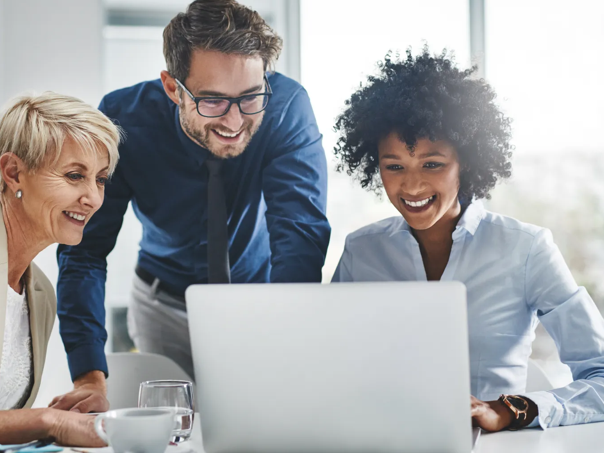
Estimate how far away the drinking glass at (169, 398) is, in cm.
121.7
